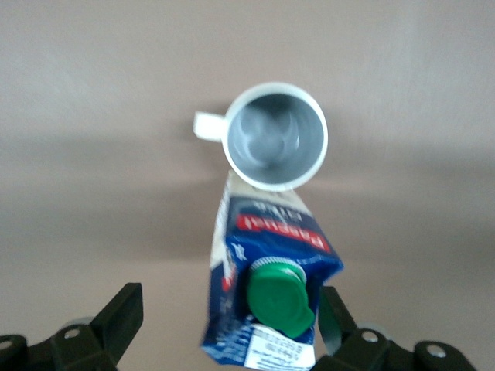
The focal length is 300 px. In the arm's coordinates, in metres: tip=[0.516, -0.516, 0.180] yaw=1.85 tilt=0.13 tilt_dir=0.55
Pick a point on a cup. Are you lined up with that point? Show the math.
Cup: pixel (272, 131)
Going straight down, the gripper lands at: (231, 302)
Offset right in the picture ≈ 0.042 m
Offset up in the picture ≈ 0.088 m
Picture right, in the arm's axes = (cos(yaw), sin(yaw)) = (cos(1.85), sin(1.85)) = (-0.276, 0.961)
Picture up, in the arm's axes = (-sin(yaw), cos(yaw)) = (-0.961, -0.276)
Move = offset right × picture right + offset up × picture up = 0.042 × (-0.276, 0.961) + 0.088 × (-0.961, -0.276) = (-0.096, 0.016) m
Goal = tip + move = (0.516, -0.516) + (-0.096, 0.016) = (0.420, -0.500) m
Distance to move = √((-0.096)² + 0.016²) = 0.097 m
Lined up (within 0.02 m)? 0.097 ≥ 0.02, so no
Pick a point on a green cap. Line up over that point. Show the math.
Green cap: pixel (277, 295)
Going straight down, the gripper lands at: (231, 302)
Offset right in the picture ≈ 0.024 m
Offset up in the picture ≈ 0.009 m
Picture right, in the arm's axes = (cos(yaw), sin(yaw)) = (cos(1.85), sin(1.85)) = (-0.276, 0.961)
Picture up, in the arm's axes = (-sin(yaw), cos(yaw)) = (-0.961, -0.276)
Move = offset right × picture right + offset up × picture up = 0.024 × (-0.276, 0.961) + 0.009 × (-0.961, -0.276) = (-0.015, 0.021) m
Goal = tip + move = (0.516, -0.516) + (-0.015, 0.021) = (0.501, -0.495) m
Distance to move = √((-0.015)² + 0.021²) = 0.026 m
Lined up to begin with (within 0.02 m)? 0.026 ≥ 0.02, so no
